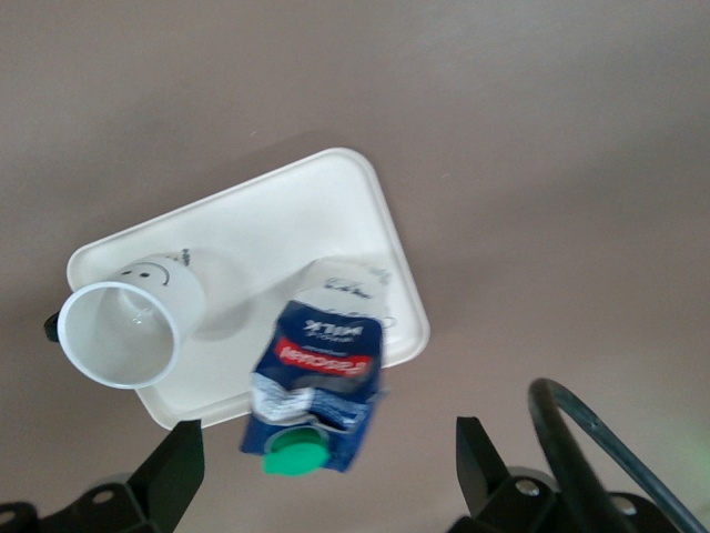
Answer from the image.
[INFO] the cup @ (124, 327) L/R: left
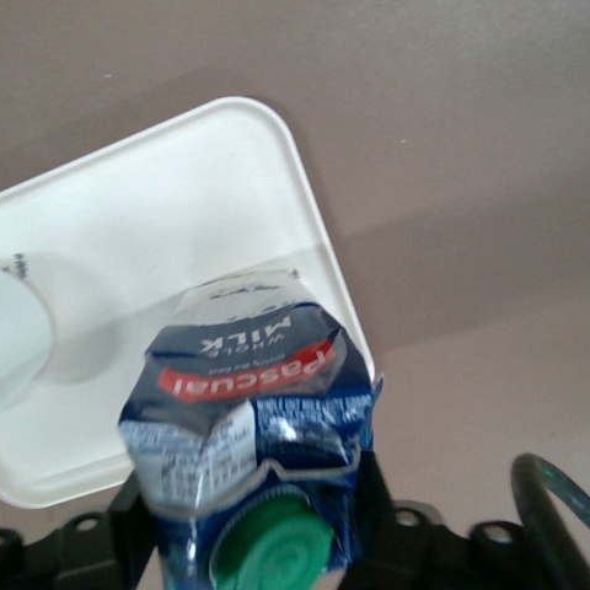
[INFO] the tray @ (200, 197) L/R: left
